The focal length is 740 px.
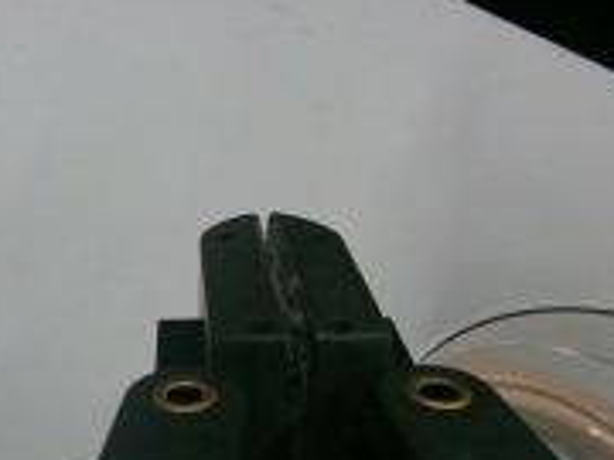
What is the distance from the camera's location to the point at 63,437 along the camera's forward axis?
0.638ft

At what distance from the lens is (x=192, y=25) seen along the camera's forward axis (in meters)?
0.347

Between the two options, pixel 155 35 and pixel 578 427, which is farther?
pixel 155 35

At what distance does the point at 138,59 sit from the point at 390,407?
27.0 cm

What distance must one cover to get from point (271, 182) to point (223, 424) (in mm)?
228

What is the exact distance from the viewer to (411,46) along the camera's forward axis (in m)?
0.397

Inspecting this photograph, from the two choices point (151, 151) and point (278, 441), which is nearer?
point (278, 441)

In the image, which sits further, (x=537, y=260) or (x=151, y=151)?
(x=537, y=260)

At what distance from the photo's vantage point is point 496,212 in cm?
33.0

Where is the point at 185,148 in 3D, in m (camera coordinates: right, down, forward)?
(-0.048, -0.032, 0.290)

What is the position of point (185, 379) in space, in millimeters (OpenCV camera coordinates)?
(-13, 16, 77)

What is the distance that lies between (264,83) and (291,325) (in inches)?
10.14

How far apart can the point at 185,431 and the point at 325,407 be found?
0.020 meters

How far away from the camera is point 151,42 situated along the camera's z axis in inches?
12.90

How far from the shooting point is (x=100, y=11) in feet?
1.080

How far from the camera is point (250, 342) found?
0.083m

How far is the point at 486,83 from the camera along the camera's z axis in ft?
1.290
